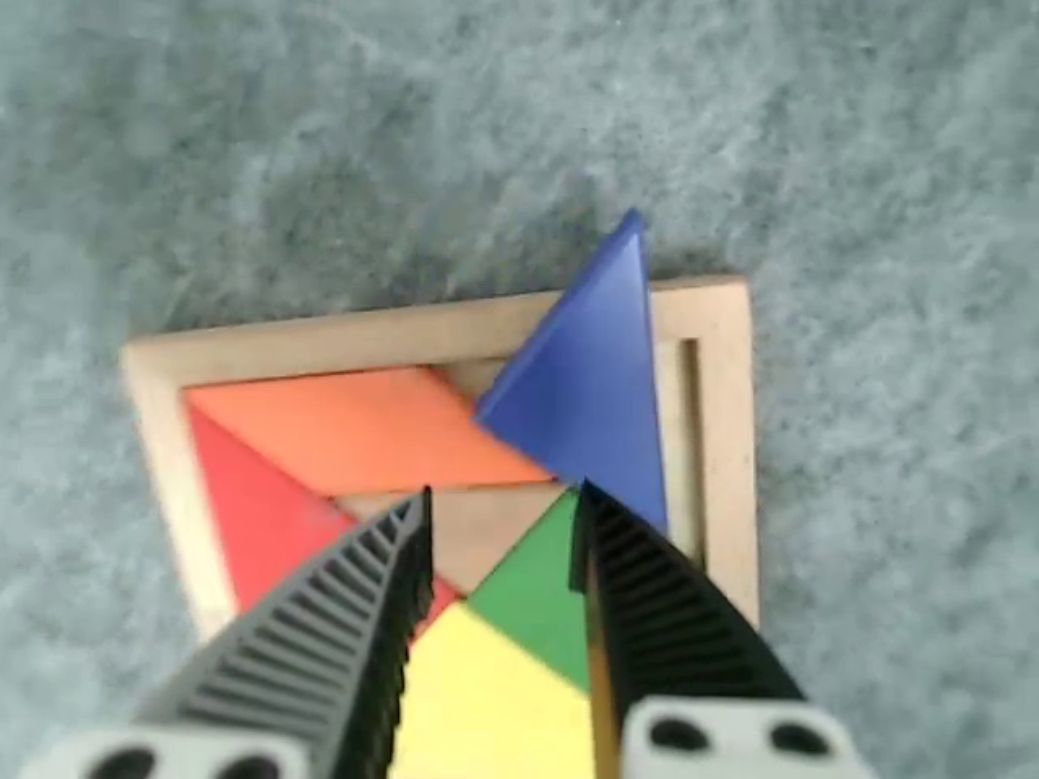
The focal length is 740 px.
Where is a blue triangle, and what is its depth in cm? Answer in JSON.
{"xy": [583, 364], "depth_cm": 13.1}
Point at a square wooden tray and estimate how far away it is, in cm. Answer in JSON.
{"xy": [405, 323], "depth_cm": 14.0}
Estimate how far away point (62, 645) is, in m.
0.191
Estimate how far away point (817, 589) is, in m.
0.161
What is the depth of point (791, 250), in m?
0.137
